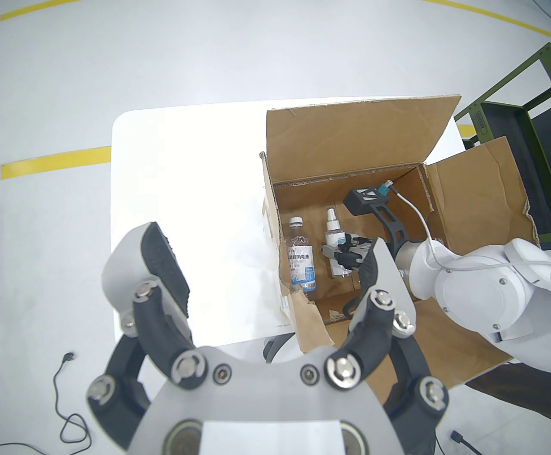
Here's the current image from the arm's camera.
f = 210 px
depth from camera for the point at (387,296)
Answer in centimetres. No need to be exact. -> 8
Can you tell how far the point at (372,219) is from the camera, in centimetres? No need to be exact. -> 52
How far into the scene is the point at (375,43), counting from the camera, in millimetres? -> 1454
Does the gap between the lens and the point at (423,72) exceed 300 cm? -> No
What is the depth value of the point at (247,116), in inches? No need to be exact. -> 21
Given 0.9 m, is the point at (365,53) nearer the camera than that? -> No
